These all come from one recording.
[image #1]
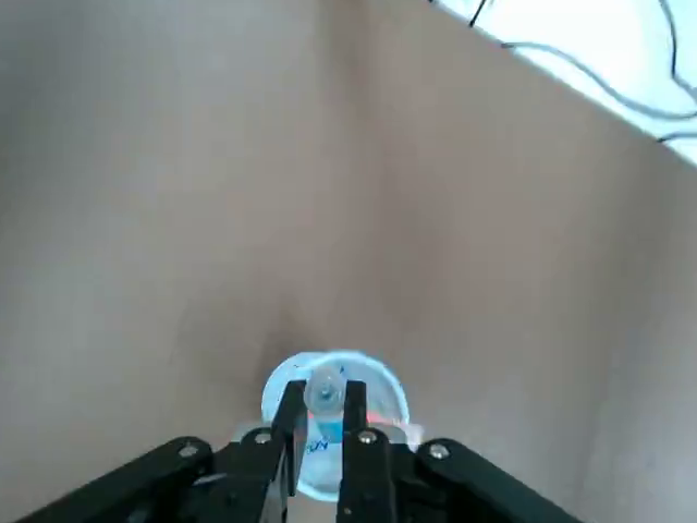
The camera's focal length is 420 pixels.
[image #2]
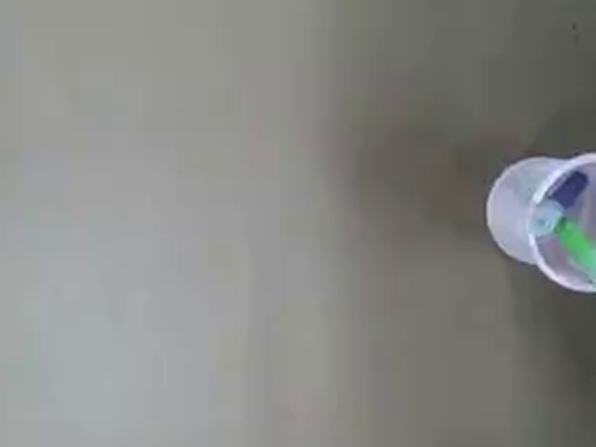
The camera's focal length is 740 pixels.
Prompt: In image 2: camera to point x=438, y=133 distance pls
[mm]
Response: ~577 millimeters

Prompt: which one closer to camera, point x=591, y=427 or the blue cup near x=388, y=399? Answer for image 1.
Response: the blue cup near x=388, y=399

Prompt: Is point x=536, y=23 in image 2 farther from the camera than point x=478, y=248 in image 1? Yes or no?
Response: yes

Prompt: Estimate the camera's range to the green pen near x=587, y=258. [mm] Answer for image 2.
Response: ~495 millimeters

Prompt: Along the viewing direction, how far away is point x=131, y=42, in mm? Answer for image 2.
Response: ~552 millimeters

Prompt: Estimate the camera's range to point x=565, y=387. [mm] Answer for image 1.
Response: ~433 millimeters

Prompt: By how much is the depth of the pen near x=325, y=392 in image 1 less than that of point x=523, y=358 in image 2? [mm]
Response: 450 millimeters

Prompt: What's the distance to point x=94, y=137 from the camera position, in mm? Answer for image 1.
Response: ~334 millimeters

